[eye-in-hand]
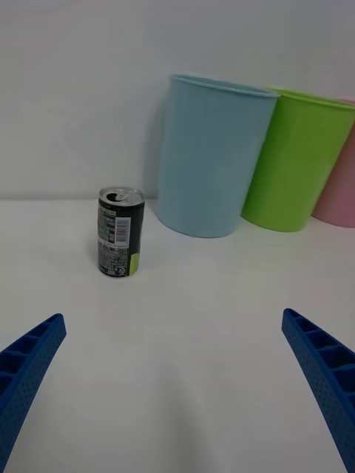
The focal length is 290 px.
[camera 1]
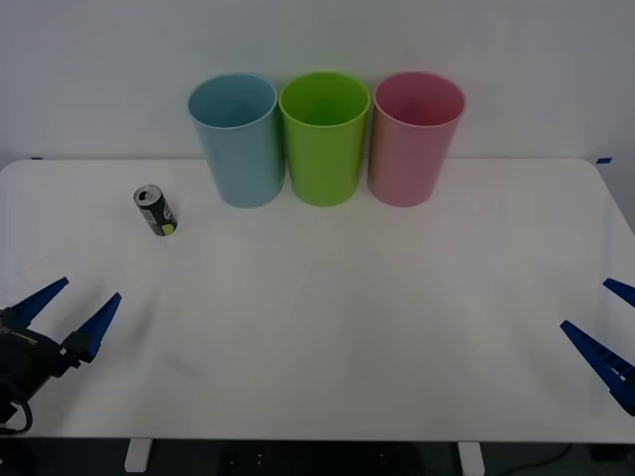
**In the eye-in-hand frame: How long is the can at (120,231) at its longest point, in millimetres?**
approximately 111 millimetres

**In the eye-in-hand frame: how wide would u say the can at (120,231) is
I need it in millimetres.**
approximately 50 millimetres

